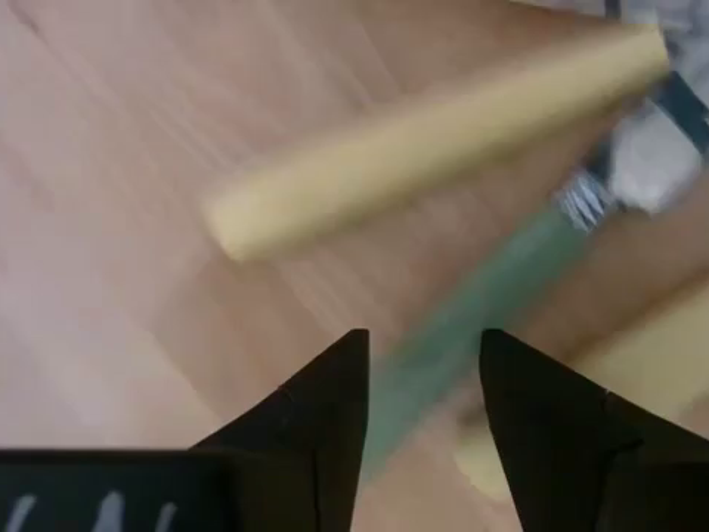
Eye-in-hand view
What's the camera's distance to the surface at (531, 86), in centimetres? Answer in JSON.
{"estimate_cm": 9.0}
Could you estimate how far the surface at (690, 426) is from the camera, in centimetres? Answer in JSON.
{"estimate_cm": 9.1}
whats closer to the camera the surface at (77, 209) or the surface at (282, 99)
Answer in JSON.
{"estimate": "surface at (282, 99)"}
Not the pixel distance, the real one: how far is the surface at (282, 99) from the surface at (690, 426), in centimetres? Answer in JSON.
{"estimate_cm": 11.4}
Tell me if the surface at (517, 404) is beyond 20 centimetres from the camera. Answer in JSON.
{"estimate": false}
